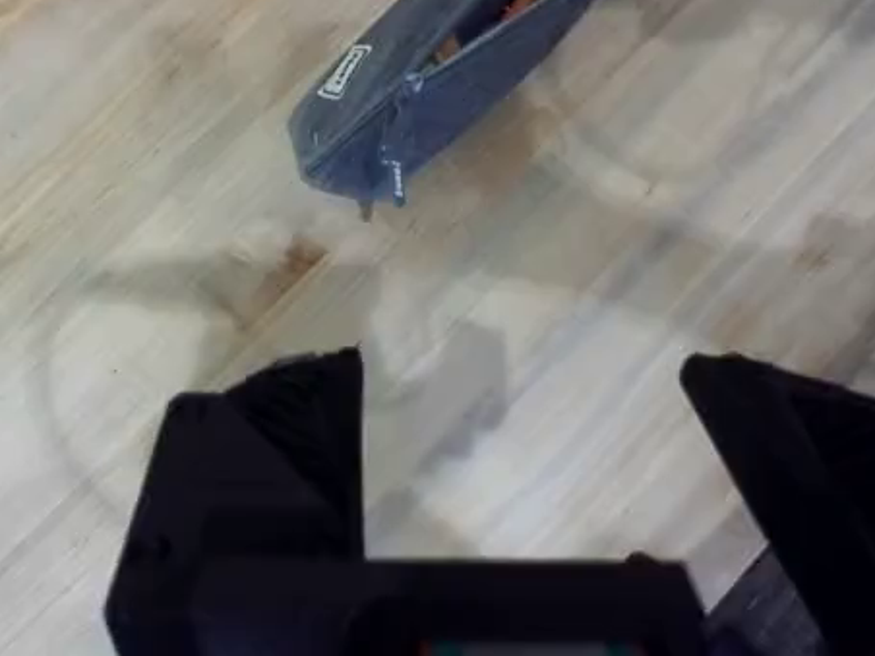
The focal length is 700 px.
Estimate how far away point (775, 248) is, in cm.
50.0
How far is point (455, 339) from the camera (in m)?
0.461
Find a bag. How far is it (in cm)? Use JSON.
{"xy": [428, 76], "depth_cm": 36.2}
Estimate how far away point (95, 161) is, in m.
0.427
